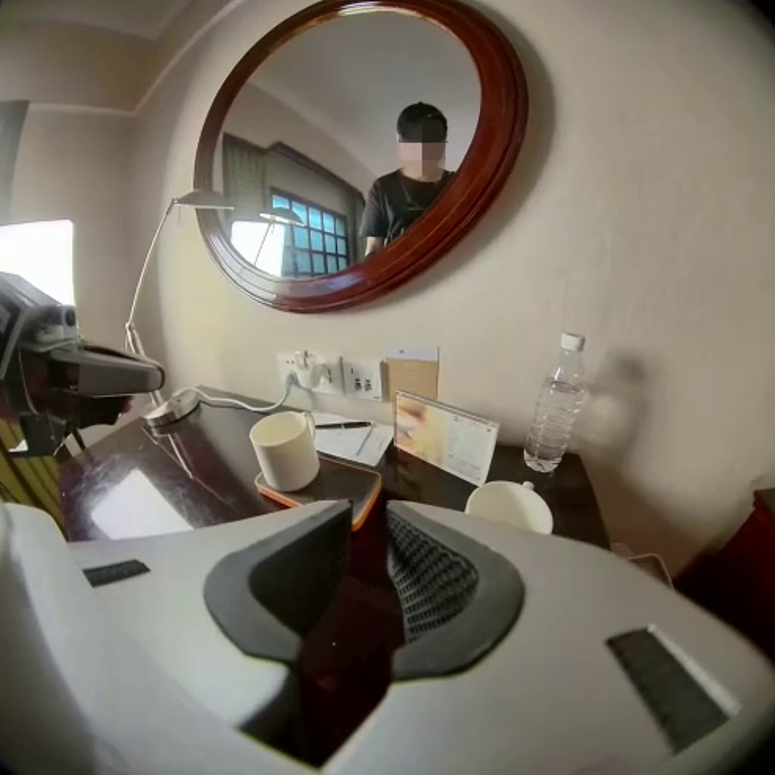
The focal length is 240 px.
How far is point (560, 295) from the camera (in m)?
0.288
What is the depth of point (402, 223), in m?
0.332
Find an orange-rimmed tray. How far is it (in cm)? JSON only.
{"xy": [344, 490], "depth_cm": 31.5}
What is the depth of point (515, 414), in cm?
37.7
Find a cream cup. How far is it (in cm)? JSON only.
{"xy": [283, 449], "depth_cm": 28.5}
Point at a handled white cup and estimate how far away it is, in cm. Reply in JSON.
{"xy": [507, 507], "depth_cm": 21.4}
